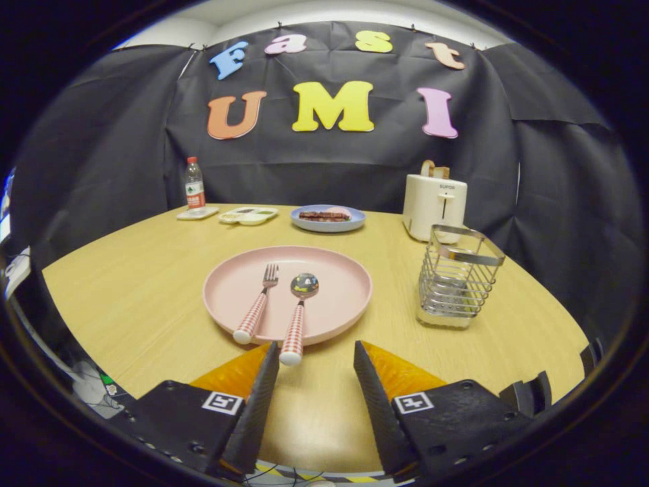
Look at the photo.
Camera distance of the white toaster at column 434, row 205, in centimetres? Use a full sentence.
In this image, the depth of the white toaster at column 434, row 205 is roughly 43.4cm.
How far into the scene is the pink plate at column 345, row 297, counting from the camera, in centimetres? Use a full sentence.
From the lens, the pink plate at column 345, row 297 is about 25.3cm away.
Is the fork at column 257, row 306 less than 9cm out from the lens?
nope
Find the distance between the small divided tray at column 248, row 215 and the camera. (Unit: centimetres) Use a full sentence.
The picture puts the small divided tray at column 248, row 215 at a depth of 59.5cm.
